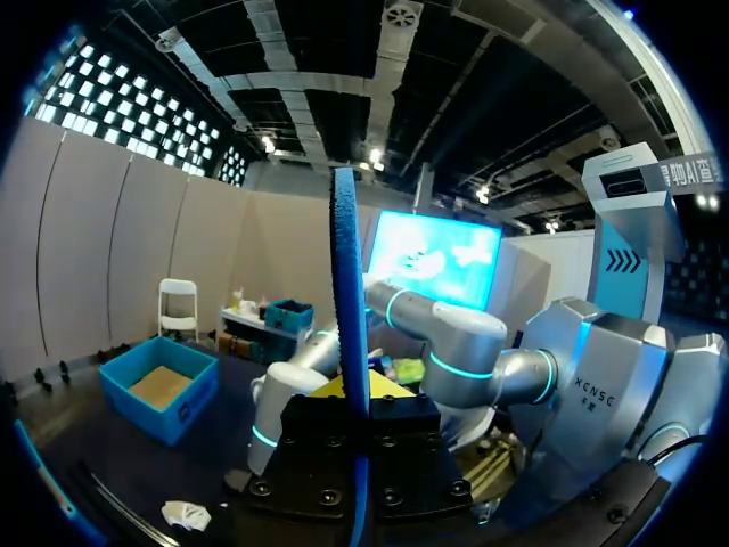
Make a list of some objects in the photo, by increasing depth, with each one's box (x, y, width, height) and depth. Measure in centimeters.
1. blue plastic bin: [264, 300, 49, 34], 173.7 cm
2. brown cardboard box: [218, 333, 35, 26], 174.7 cm
3. large display screen: [368, 211, 133, 99], 177.1 cm
4. white folding chair: [158, 278, 40, 64], 186.5 cm

